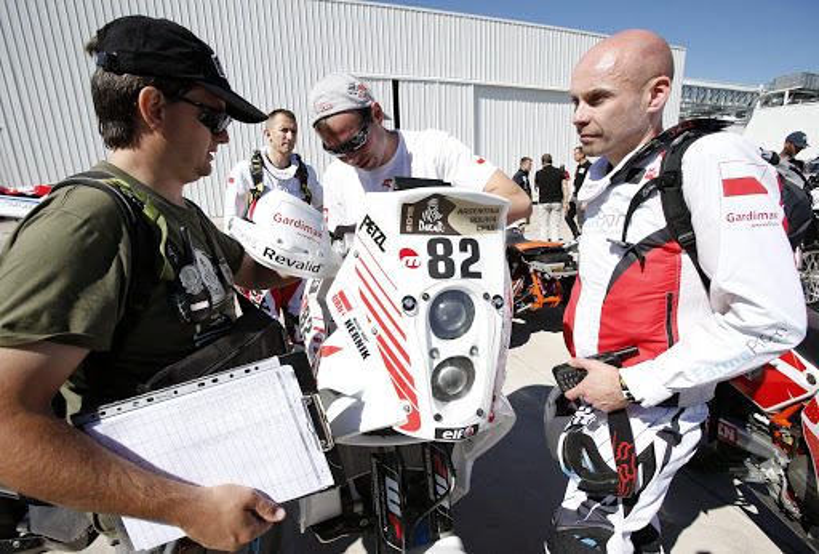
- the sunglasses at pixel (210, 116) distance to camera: 38.1 inches
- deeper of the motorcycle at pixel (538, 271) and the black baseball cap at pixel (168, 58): the motorcycle
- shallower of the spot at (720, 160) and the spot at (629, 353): the spot at (720, 160)
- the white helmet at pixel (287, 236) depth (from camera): 42.0 inches
